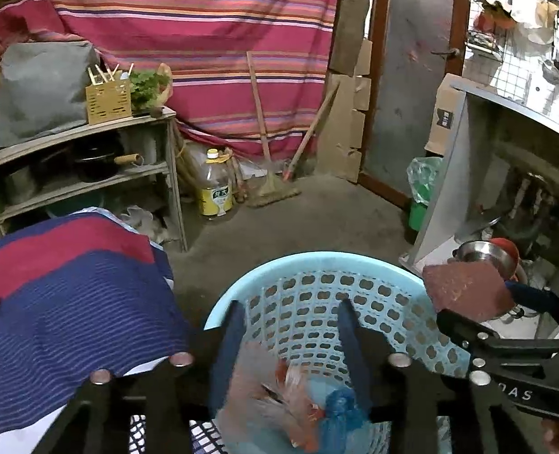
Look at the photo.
Q1. How far back from the lens is the surface at (359, 170)? Tell me briefly.
A1. 1.72 m from the camera.

Q2. How far back from the lens is the surface at (347, 28)? Tell me briefly.
A2. 1.35 m from the camera.

Q3. How far back from the lens is the surface at (390, 91)? Tell me briefly.
A3. 1.35 m from the camera.

